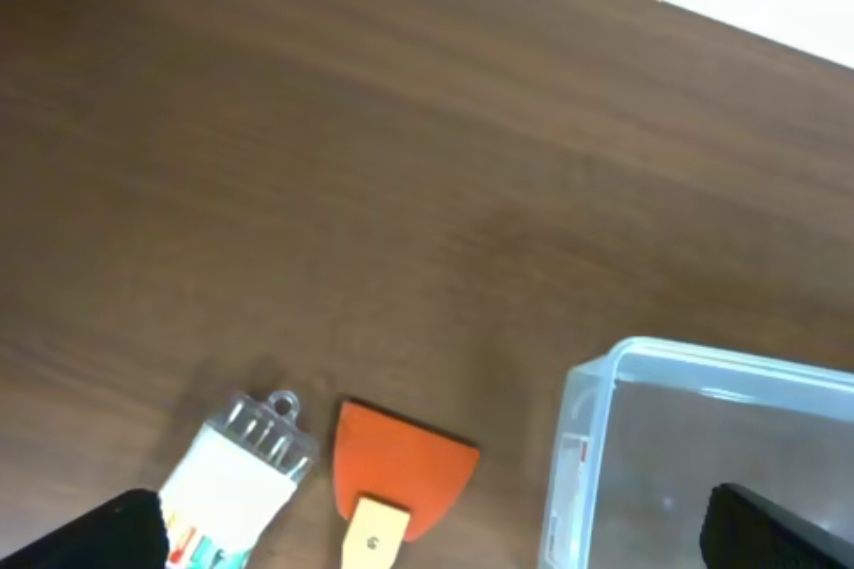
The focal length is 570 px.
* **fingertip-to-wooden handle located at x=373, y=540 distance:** 0.284 m
